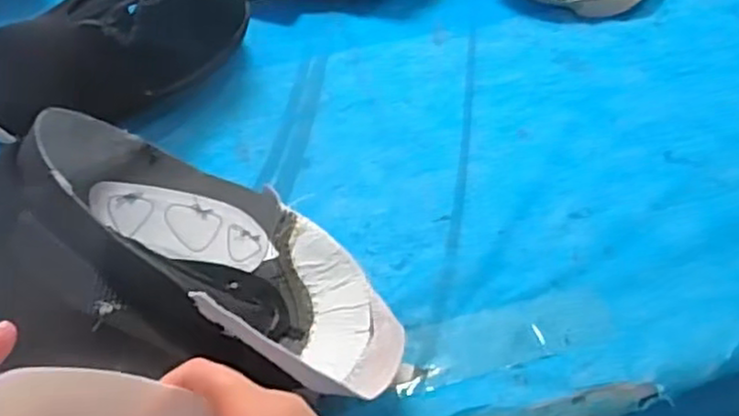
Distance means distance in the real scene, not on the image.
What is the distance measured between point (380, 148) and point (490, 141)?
9.9 cm

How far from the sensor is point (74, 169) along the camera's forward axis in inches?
19.92

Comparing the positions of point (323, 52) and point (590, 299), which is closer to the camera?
point (590, 299)

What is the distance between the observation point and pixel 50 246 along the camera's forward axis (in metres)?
0.407

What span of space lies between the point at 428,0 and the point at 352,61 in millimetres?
137

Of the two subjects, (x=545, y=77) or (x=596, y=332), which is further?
(x=545, y=77)

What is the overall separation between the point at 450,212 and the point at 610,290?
13.7 cm

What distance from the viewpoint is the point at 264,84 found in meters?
0.668

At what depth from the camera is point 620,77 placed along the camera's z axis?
0.670 m

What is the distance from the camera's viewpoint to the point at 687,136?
0.621m

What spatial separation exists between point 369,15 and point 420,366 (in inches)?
16.14

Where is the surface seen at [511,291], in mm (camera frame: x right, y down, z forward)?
(106, 62, 521)

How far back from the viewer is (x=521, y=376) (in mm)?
479

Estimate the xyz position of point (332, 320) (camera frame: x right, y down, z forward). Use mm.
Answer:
(-24, 74, 471)

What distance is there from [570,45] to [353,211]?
31.7 centimetres

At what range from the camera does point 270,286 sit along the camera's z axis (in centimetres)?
48.4

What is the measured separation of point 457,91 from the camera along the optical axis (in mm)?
663

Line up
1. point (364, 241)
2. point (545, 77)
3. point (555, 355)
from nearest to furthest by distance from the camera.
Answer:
point (555, 355) < point (364, 241) < point (545, 77)

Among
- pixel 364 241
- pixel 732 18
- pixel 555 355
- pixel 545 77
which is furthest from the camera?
pixel 732 18

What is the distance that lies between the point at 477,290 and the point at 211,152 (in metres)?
0.259

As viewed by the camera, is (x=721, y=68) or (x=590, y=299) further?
(x=721, y=68)

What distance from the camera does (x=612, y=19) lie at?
74.0 centimetres

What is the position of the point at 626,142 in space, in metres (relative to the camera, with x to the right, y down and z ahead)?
(0.235, -0.060, 0.624)
